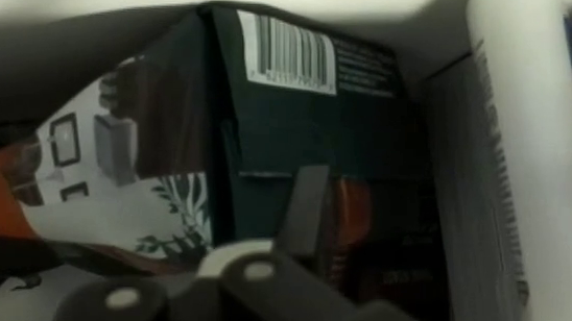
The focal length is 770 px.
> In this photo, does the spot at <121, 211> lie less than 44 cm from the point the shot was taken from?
yep
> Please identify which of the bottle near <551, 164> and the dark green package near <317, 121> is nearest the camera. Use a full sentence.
Between the bottle near <551, 164> and the dark green package near <317, 121>, the one more in the foreground is the bottle.
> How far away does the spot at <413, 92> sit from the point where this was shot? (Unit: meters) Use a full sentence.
The distance from the camera to the spot at <413, 92> is 0.305 m.
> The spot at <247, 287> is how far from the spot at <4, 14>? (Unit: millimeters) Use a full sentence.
The distance separating the spot at <4, 14> and the spot at <247, 287> is roughly 105 mm.
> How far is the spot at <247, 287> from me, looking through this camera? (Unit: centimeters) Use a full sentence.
The z-distance from the camera to the spot at <247, 287> is 11.5 cm.
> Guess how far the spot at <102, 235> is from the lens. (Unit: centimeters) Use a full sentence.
In camera coordinates, the spot at <102, 235> has a depth of 20.4 cm.
